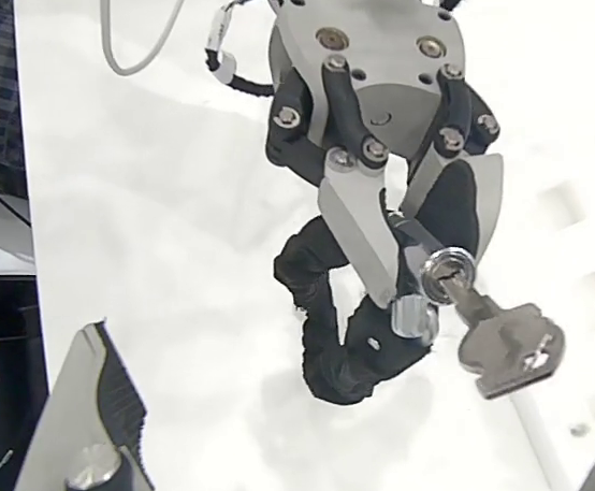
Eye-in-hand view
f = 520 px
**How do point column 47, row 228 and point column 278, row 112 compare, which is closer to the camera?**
point column 278, row 112

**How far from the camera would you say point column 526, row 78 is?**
19.9 inches

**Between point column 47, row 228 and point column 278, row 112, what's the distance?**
13.7 inches

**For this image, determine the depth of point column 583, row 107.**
19.5 inches

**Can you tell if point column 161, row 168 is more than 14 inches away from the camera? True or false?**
true

